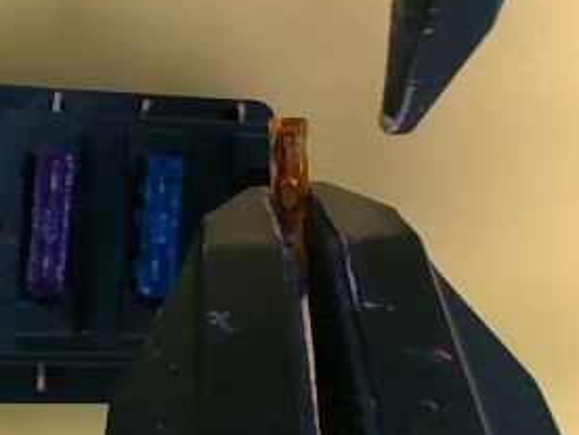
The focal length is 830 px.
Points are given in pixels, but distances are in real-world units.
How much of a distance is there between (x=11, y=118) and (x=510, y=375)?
8.3 cm

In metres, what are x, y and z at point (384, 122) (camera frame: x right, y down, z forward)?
(0.013, -0.013, 0.114)

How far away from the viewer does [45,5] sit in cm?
14.1

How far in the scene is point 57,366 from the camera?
0.127m

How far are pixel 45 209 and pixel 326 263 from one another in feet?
0.174

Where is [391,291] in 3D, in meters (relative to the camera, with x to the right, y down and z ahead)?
(0.009, 0.006, 0.075)

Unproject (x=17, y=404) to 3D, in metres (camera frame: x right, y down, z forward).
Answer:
(-0.044, 0.030, 0.132)

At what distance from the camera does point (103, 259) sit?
12.3 cm

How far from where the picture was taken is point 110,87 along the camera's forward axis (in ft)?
0.472

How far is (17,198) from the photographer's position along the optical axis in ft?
0.394

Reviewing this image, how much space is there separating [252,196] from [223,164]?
2.6cm

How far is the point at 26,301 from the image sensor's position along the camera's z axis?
11.9 cm

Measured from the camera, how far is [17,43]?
0.139 meters

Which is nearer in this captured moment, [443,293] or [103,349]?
[443,293]

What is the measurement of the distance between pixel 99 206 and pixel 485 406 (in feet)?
0.241

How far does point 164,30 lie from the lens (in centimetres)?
14.7

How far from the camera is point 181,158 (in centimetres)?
12.5

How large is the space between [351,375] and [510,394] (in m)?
0.013

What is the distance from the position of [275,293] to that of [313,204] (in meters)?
0.026
